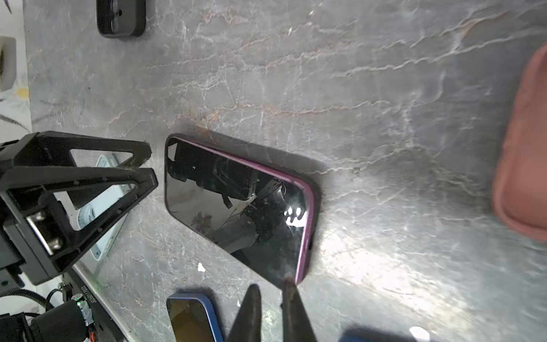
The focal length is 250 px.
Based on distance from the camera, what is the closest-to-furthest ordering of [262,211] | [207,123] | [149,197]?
1. [262,211]
2. [207,123]
3. [149,197]

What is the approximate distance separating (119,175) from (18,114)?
53.8 cm

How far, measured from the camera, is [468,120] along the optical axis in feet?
0.37

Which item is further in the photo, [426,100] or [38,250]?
[38,250]

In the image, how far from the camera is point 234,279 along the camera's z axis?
21.8 cm

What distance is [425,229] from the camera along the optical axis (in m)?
0.13

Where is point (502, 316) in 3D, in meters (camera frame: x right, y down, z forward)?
(0.105, 0.063, 0.120)

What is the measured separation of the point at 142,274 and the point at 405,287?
11.55 inches

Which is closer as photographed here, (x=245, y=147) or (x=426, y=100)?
(x=426, y=100)

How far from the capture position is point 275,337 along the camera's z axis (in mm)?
202

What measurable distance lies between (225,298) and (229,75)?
0.592ft

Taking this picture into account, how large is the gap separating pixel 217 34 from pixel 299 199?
0.13 metres

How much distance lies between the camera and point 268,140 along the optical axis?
17.5 cm

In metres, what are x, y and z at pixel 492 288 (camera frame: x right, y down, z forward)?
(0.101, 0.051, 0.120)

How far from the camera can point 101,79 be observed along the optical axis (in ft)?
0.98

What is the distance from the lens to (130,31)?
0.785 ft

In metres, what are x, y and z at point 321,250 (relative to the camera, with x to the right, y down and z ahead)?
(0.031, 0.048, 0.166)

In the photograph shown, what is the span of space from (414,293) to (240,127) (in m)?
0.14

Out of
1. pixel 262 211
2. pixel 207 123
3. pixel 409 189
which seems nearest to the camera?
pixel 409 189

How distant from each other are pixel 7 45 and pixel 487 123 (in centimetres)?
27.1

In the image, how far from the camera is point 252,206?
175mm

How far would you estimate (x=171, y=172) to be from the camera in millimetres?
224

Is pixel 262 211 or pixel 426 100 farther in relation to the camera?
pixel 262 211
